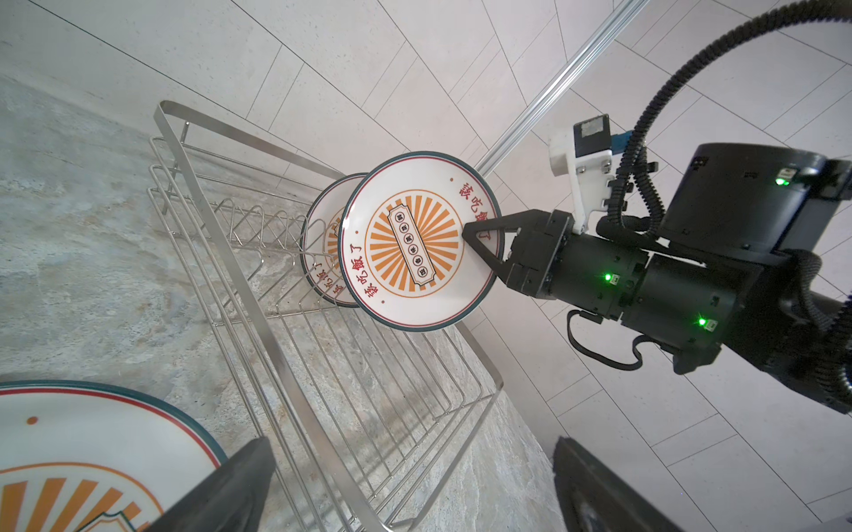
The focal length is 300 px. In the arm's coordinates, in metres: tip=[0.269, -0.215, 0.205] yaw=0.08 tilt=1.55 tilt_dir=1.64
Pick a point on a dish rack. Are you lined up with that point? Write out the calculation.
Dish rack: at (368, 401)
Spot straight below the gripper: below the image
Offset right in the image ≈ 0.098 m
Offset up in the image ≈ 0.209 m
Image right, in the arm's axes = (cos(yaw), sin(yaw)) = (cos(0.08), sin(0.08)) = (0.997, 0.080)
Image up, in the arm's axes = (-sin(yaw), cos(yaw)) = (-0.080, 0.997)
Move = offset right × image right + offset up × image up = 0.098 × (0.997, 0.080) + 0.209 × (-0.080, 0.997) = (0.081, 0.216) m
New position = tip + move = (0.269, -0.215) + (0.081, 0.216) = (0.350, 0.001) m
Distance to move = √(0.081² + 0.216²) = 0.231 m
Lined up (within 0.02 m)? 0.231 ≥ 0.02, so no
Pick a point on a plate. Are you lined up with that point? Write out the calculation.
Plate: at (415, 278)
Spot straight below the gripper: below the image
Offset right in the image ≈ 0.043 m
Offset up in the image ≈ 0.227 m
Image right, in the arm's axes = (cos(yaw), sin(yaw)) = (cos(0.08), sin(0.08)) = (0.997, 0.080)
Image up, in the arm's axes = (-sin(yaw), cos(yaw)) = (-0.080, 0.997)
Move = offset right × image right + offset up × image up = 0.043 × (0.997, 0.080) + 0.227 × (-0.080, 0.997) = (0.025, 0.230) m
New position = tip + move = (0.269, -0.215) + (0.025, 0.230) = (0.294, 0.015) m
Distance to move = √(0.025² + 0.230²) = 0.231 m
Lined up (within 0.02 m)? 0.231 ≥ 0.02, so no
